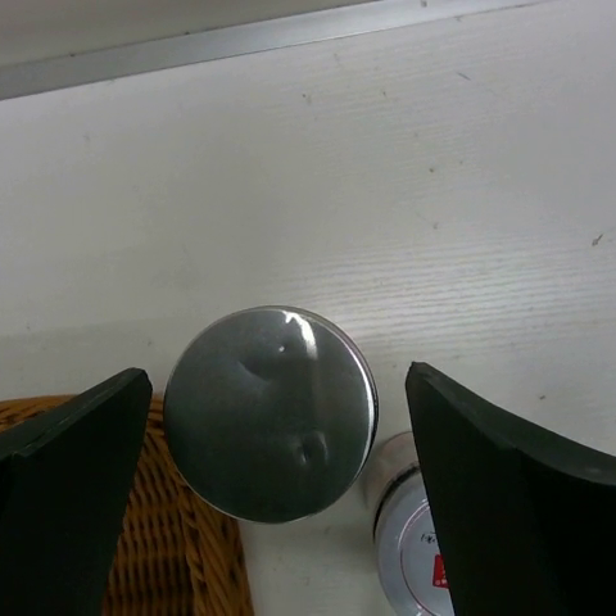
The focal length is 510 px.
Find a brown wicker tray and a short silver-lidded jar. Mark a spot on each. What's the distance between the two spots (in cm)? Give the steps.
Brown wicker tray: at (161, 555), depth ≈ 27.2 cm
Short silver-lidded jar: at (270, 404), depth ≈ 13.2 cm
Gap across the image ≈ 12.6 cm
Depth gap = 27.2 - 13.2 = 14.0 cm
Straight-line distance = sqrt(gap across the image^2 + depth gap^2) = sqrt(12.6^2 + 14.0^2) = 18.8 cm
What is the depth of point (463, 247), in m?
0.277
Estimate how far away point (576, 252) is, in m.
0.271
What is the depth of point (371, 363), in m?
0.277
